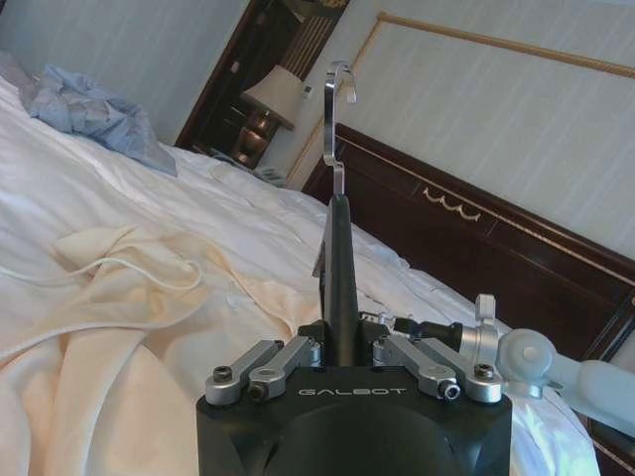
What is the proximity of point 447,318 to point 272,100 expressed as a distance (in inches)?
80.41

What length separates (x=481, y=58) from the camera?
2234mm

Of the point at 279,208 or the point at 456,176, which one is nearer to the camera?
the point at 279,208

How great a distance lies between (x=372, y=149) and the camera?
2.453 m

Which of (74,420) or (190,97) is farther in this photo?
(190,97)

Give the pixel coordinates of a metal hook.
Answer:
(329, 119)

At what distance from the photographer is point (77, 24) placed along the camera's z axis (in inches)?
112.89

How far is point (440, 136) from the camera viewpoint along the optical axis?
2.277 metres

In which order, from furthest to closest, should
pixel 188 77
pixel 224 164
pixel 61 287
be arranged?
pixel 188 77, pixel 224 164, pixel 61 287

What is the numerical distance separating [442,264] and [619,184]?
2.818 ft

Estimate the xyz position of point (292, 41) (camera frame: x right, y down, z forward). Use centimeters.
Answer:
(-21.6, -162.1, 312.4)

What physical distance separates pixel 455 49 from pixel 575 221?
1.250 m

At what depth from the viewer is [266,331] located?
1.732 feet

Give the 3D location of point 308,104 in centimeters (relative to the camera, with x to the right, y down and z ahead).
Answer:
(-8.2, -103.5, 292.0)

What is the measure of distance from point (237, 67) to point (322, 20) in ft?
3.522

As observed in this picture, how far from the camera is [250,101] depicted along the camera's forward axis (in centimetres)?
270.2

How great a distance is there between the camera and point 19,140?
0.645 meters

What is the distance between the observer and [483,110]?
7.100 feet
